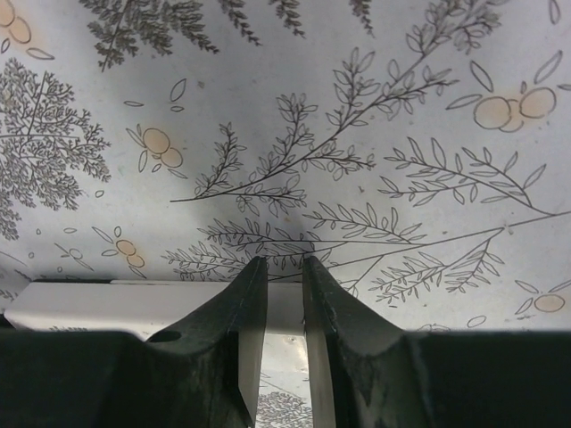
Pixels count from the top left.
the spot at (79, 191) or the spot at (423, 152) nearer to camera The spot at (423, 152).
Checking: how far is the spot at (327, 182) from my camera right now? 5.0 in.
Distance between the spot at (327, 182) and the spot at (56, 99) please 3.9 in.
